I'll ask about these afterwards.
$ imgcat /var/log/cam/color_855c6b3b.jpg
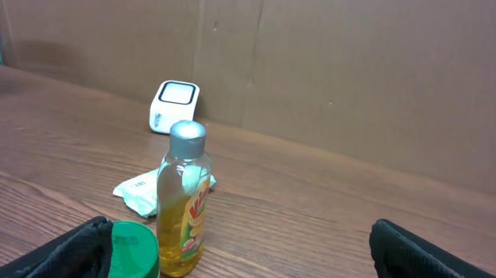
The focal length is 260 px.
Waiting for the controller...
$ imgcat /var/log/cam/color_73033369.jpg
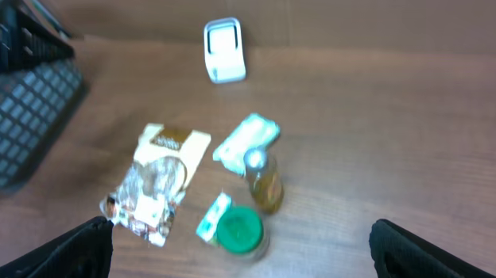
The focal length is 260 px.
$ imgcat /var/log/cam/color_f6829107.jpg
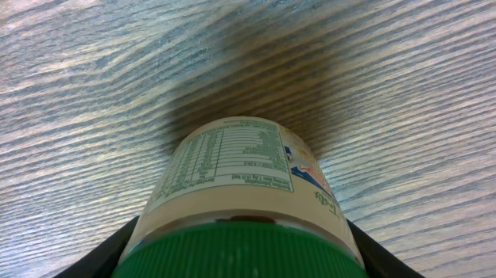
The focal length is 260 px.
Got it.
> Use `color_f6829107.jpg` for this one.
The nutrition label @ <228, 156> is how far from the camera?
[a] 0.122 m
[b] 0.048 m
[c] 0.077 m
[c] 0.077 m
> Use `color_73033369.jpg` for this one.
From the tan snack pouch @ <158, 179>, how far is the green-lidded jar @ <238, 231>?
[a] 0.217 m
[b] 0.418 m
[a] 0.217 m
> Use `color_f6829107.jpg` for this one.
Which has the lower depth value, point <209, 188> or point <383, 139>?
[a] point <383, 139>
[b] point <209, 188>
[b] point <209, 188>
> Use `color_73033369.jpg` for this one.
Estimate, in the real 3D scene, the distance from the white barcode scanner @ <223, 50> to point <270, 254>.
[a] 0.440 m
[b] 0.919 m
[a] 0.440 m
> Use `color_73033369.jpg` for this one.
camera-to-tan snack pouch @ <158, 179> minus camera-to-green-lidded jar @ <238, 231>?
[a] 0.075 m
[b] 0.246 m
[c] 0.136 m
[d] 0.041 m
[c] 0.136 m
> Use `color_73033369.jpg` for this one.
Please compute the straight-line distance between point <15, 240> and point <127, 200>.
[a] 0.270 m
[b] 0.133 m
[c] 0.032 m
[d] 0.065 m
[a] 0.270 m
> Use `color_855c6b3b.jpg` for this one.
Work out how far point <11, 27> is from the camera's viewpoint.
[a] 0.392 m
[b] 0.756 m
[b] 0.756 m
